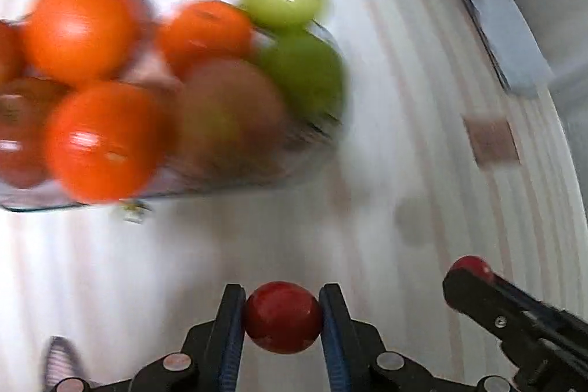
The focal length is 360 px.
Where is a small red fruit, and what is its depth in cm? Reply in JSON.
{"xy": [281, 316], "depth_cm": 10.5}
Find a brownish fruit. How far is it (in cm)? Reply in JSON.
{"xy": [10, 130], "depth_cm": 14.2}
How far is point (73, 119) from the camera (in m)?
0.141
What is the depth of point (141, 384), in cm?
6.4
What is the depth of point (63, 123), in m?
0.140
